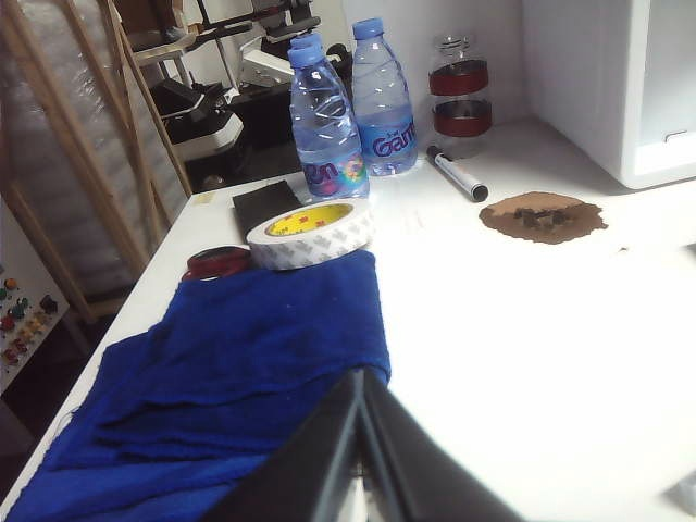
Q: Distance of point <678, 332> from the lens? Spell it out.
A: two hundred eighty-two millimetres
Q: Between point <244, 214> and point <678, 332>, how far is it? Spell it out.
A: four hundred twelve millimetres
Q: What's the straight distance from point <644, 432> over to point <293, 114>? Spell it out.
A: four hundred nine millimetres
Q: Estimate the distance between the camera and point <644, 432>. Spell it out.
A: two hundred thirty-six millimetres
Q: Depth check: is point <293, 114> in front of point <89, 91> from the camera's point of view? (Y/N)
A: Y
